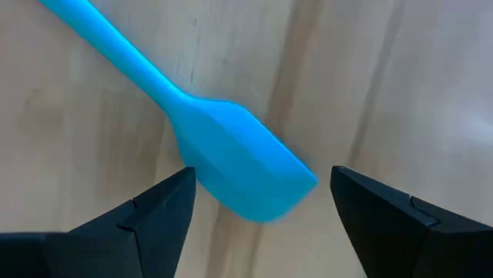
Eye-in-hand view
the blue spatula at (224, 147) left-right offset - 0.020 m left
